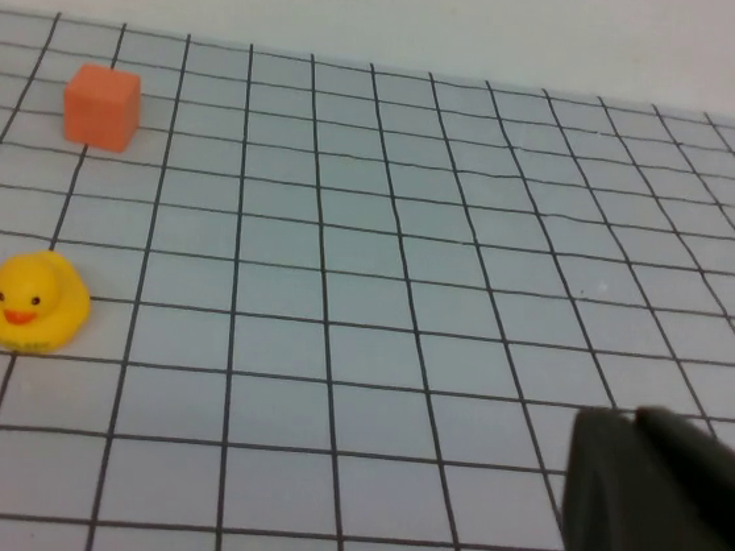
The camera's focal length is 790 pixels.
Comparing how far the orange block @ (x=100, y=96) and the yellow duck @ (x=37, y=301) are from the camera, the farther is the orange block.
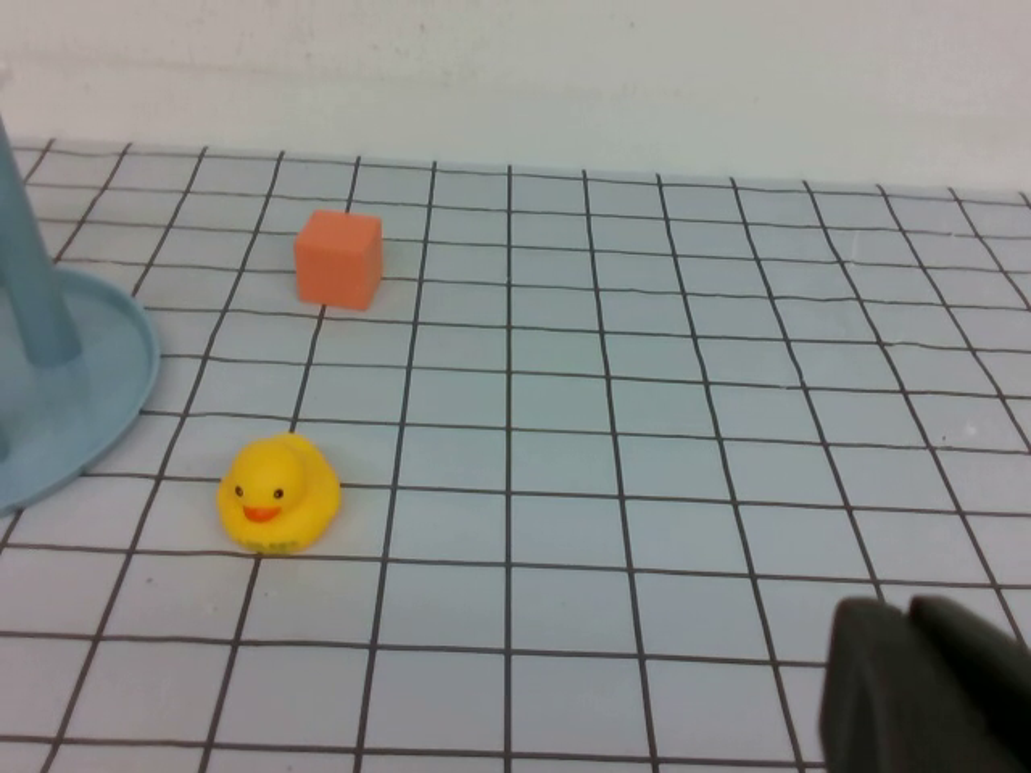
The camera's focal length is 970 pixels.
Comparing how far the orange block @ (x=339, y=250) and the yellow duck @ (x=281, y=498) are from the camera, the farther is the orange block.
